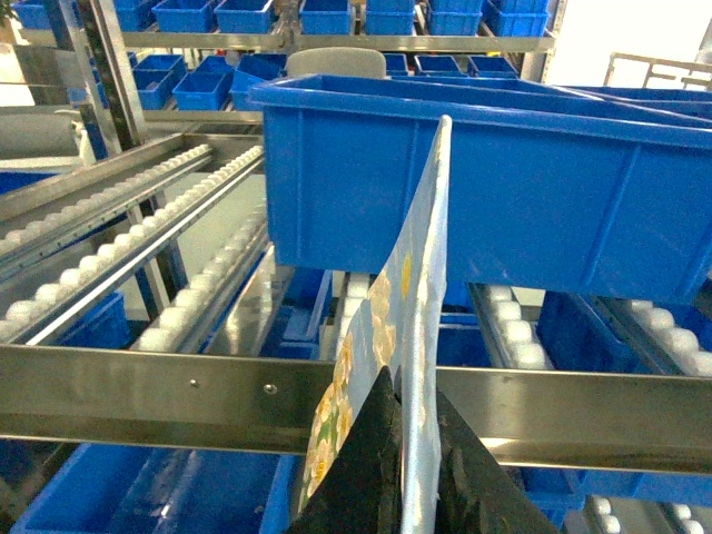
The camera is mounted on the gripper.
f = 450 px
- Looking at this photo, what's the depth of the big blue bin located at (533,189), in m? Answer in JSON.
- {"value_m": 0.414}
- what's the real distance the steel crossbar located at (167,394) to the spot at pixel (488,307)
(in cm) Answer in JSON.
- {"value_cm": 31.1}
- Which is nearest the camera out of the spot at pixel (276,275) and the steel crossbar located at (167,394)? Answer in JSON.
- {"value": "steel crossbar located at (167,394)"}
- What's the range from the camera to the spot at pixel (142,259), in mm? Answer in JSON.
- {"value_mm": 619}
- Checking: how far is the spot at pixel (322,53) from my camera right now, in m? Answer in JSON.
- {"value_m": 1.579}
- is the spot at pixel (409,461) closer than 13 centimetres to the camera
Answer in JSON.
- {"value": true}
